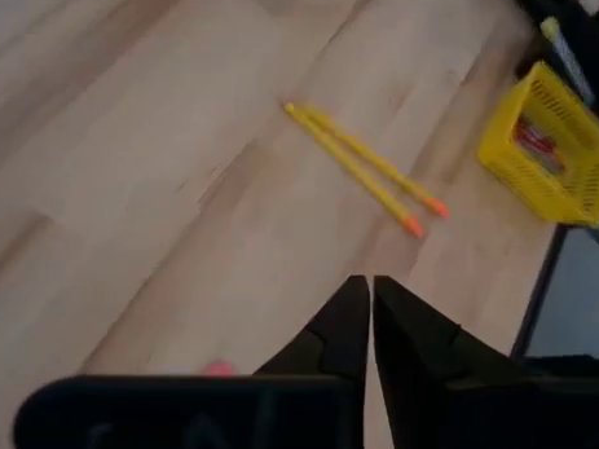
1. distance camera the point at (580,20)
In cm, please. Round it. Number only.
49
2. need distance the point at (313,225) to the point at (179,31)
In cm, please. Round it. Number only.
19
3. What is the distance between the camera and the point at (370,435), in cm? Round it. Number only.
35
